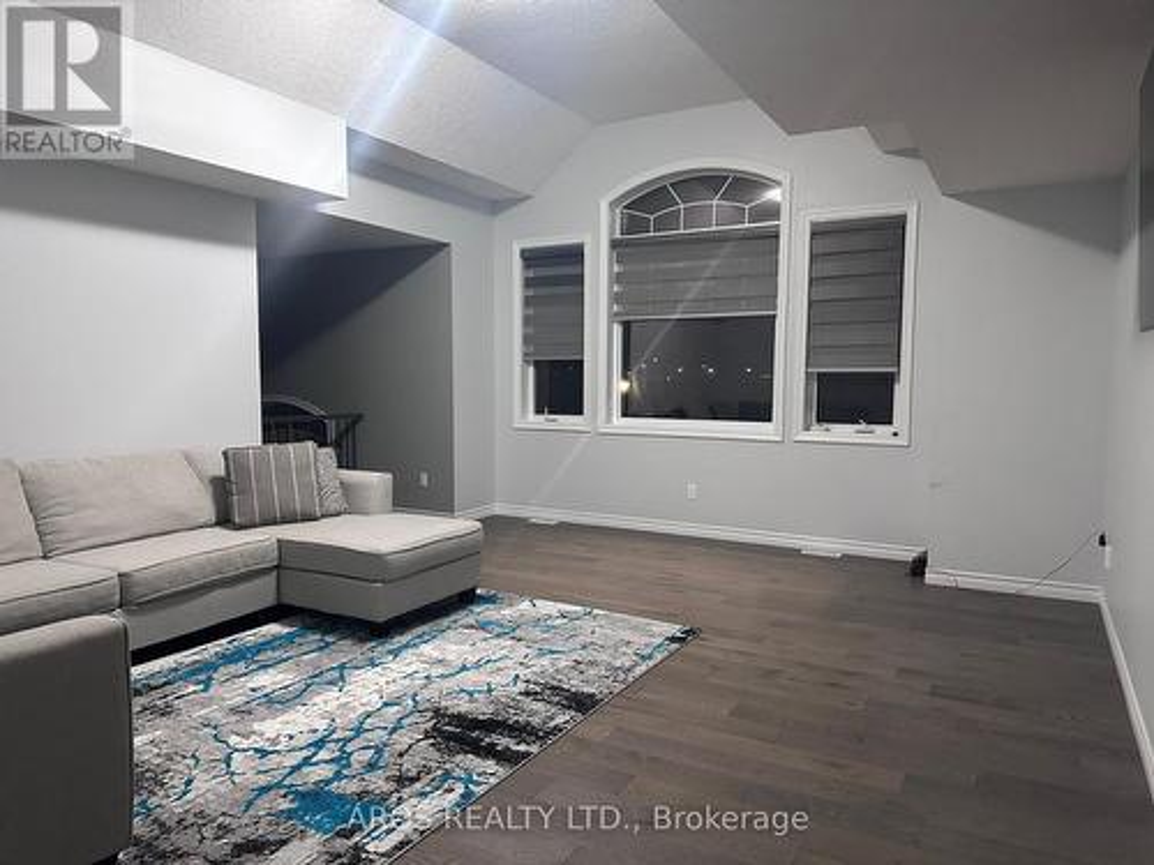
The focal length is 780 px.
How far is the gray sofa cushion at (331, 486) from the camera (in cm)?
423.0
